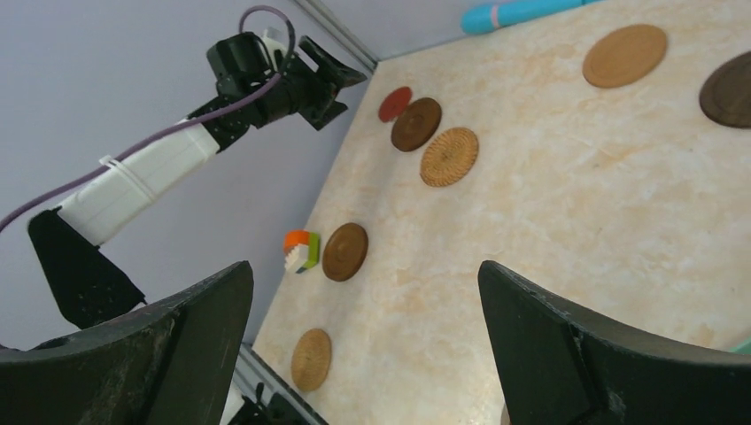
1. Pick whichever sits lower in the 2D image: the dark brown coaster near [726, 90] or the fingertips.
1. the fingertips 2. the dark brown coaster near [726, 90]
1
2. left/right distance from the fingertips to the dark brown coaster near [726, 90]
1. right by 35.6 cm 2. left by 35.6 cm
1
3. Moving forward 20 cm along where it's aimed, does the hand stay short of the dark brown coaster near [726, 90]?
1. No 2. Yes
2
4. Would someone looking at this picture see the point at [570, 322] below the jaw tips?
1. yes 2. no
1
